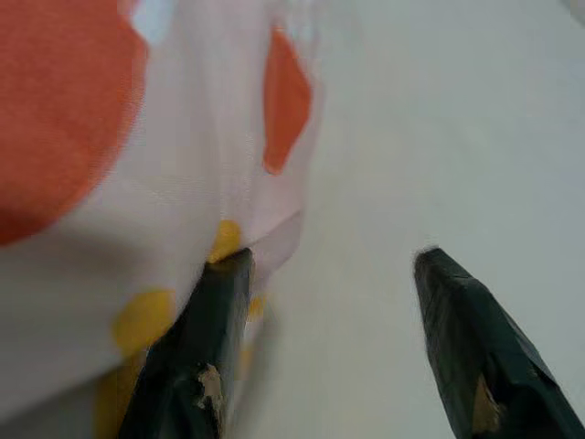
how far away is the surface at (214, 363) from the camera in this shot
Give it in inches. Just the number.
2.5
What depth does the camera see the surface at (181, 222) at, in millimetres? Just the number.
68
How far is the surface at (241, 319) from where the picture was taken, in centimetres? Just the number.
8.1
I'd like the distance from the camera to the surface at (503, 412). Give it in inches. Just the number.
2.5
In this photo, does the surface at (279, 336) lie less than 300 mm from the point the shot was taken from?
yes
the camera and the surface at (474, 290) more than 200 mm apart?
no
